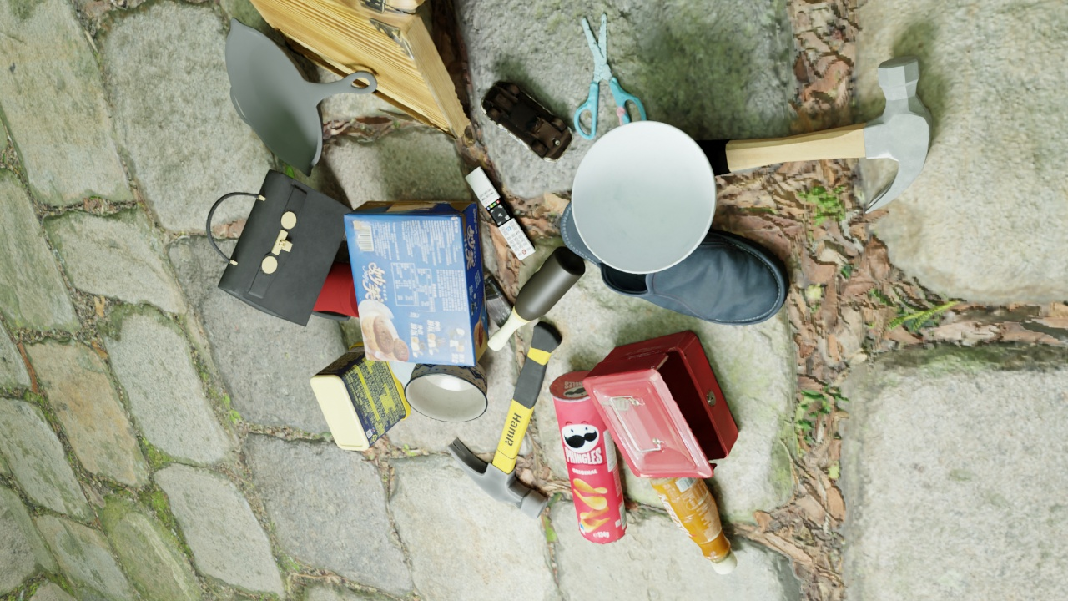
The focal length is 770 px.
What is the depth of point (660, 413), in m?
0.867
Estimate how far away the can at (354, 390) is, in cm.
116.8
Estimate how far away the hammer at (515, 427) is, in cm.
107.9
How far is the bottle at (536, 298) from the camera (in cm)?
96.6
